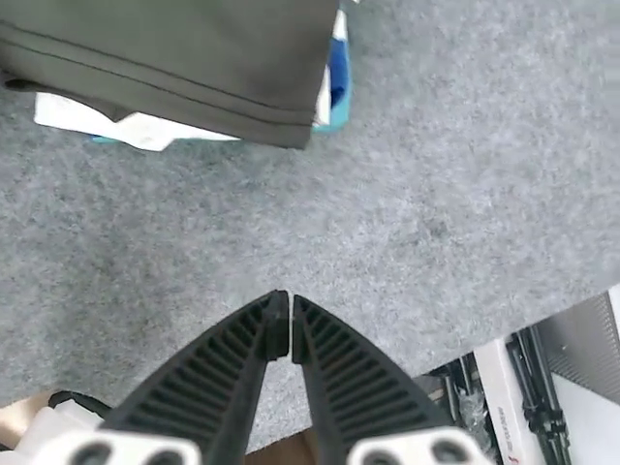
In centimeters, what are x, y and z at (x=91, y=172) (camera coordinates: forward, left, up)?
(24.9, 13.0, 3.4)

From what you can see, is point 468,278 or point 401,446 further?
point 468,278

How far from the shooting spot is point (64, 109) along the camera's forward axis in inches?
8.13

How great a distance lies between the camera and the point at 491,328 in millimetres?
341

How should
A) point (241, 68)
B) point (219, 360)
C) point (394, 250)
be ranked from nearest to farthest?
point (219, 360) → point (241, 68) → point (394, 250)

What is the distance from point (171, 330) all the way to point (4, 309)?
92 mm

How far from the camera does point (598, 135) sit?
341 mm

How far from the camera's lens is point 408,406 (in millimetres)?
88

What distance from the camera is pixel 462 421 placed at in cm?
120.0

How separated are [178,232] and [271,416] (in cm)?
14.2

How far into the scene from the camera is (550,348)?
106.3 centimetres

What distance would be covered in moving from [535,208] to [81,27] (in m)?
0.313

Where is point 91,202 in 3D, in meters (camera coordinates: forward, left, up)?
(0.252, 0.131, 0.017)

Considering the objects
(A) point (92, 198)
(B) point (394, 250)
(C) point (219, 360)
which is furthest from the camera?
(B) point (394, 250)

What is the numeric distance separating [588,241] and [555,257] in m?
0.033

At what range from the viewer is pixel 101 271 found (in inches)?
10.17

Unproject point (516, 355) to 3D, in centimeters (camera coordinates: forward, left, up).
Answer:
(108.3, -48.7, -30.1)

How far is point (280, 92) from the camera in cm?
19.3

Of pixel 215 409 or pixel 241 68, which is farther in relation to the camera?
pixel 241 68

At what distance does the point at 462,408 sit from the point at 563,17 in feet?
3.615

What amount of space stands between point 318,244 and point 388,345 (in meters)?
0.094

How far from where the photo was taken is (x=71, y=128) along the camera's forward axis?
0.217m
